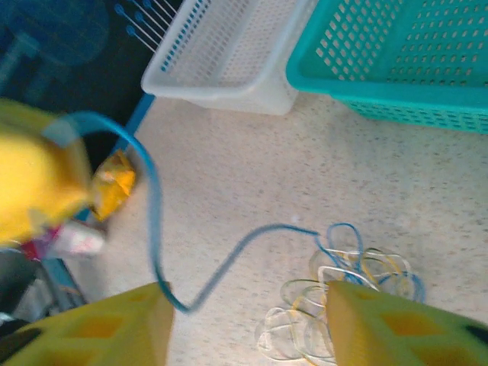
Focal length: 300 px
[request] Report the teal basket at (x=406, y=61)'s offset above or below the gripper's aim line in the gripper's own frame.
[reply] Up: 51mm
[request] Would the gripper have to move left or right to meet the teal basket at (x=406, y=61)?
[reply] right
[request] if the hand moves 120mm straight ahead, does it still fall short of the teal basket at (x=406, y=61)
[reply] Yes
